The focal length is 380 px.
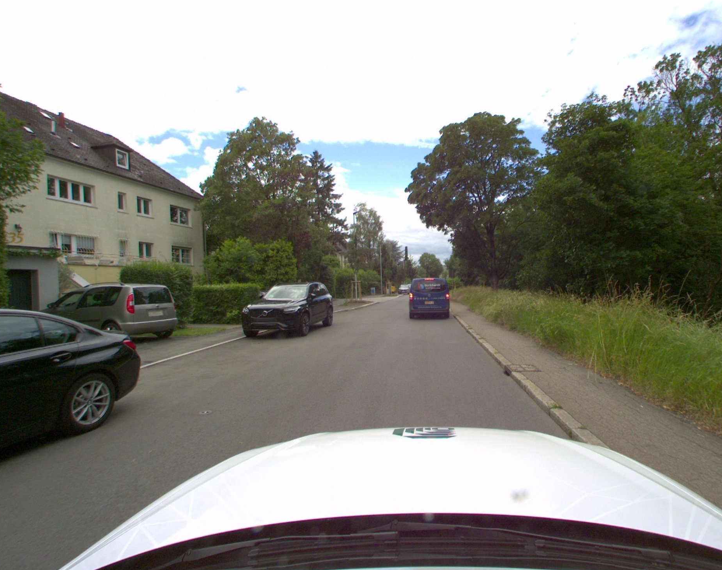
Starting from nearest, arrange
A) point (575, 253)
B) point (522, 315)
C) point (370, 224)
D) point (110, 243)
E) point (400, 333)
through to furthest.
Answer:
point (522, 315)
point (400, 333)
point (575, 253)
point (110, 243)
point (370, 224)

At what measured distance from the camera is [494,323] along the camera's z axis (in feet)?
43.3

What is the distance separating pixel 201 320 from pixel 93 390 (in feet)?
42.5

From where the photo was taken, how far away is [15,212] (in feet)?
37.6

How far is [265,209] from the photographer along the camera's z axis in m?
26.1

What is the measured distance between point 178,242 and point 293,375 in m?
26.5

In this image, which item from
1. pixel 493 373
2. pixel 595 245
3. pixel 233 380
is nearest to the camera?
pixel 493 373

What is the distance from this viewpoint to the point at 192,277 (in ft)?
50.9

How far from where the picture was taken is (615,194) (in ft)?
47.3

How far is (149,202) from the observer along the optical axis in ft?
92.1

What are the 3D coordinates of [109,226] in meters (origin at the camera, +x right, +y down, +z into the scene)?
(-14.69, -3.43, 25.19)

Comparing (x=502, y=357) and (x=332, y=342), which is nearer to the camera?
(x=502, y=357)

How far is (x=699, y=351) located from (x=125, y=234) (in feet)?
95.6

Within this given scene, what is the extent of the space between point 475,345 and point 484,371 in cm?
278

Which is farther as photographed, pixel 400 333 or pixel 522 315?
pixel 400 333

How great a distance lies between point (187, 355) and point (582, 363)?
8656 millimetres

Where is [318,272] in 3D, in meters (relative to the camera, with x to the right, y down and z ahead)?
(-3.78, -1.18, 37.37)

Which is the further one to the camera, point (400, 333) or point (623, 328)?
point (400, 333)

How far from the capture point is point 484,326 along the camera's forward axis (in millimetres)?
12370

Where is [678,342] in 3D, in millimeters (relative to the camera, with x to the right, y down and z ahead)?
(4221, 754, 4428)

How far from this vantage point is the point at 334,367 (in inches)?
288

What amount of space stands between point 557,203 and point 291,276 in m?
17.1

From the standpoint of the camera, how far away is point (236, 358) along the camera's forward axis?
29.4 ft
